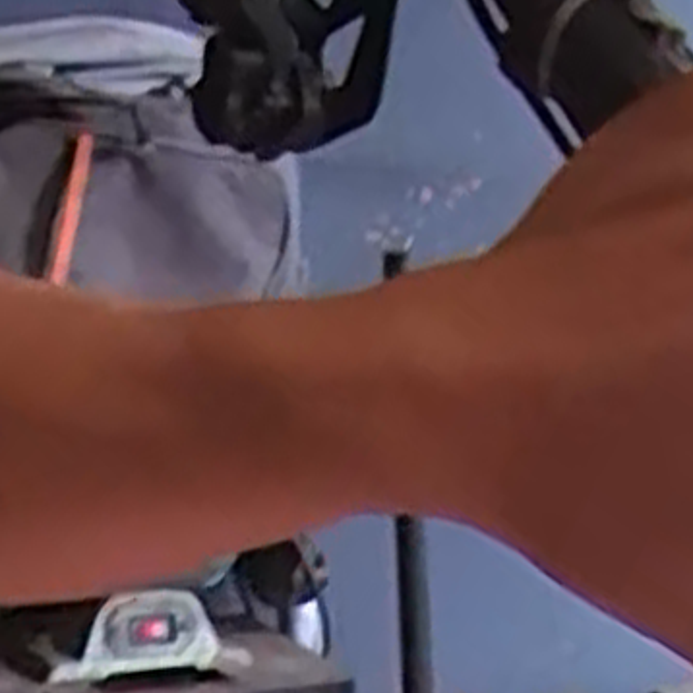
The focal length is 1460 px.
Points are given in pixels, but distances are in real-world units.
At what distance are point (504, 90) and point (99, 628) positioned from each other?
1.847 ft

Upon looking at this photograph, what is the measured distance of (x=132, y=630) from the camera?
117.3cm

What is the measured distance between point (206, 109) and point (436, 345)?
0.579 ft

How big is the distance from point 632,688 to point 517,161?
1.749ft

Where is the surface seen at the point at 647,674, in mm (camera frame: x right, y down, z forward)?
(291, 316, 1419)

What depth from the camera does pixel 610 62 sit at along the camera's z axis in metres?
0.299

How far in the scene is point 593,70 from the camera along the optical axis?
1.002 ft

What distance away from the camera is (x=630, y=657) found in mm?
1424

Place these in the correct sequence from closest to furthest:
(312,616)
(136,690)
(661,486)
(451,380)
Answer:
1. (661,486)
2. (451,380)
3. (136,690)
4. (312,616)

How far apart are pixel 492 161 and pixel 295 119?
95.0 centimetres

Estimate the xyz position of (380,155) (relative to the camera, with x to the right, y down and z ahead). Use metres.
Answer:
(0.033, -0.189, 1.436)

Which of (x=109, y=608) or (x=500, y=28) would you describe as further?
(x=109, y=608)

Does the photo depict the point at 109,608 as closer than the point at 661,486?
No

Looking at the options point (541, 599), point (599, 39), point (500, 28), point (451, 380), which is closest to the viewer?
point (451, 380)

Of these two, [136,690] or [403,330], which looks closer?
[403,330]

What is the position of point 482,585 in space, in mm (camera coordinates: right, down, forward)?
(142, 247, 1528)

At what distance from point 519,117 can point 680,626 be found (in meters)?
1.066

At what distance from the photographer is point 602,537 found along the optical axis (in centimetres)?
25.1

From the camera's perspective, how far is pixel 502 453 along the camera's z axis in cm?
25.7

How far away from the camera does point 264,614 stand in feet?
4.463

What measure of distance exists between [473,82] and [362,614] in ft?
1.622

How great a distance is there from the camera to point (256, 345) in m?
0.313

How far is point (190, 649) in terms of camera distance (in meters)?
1.186
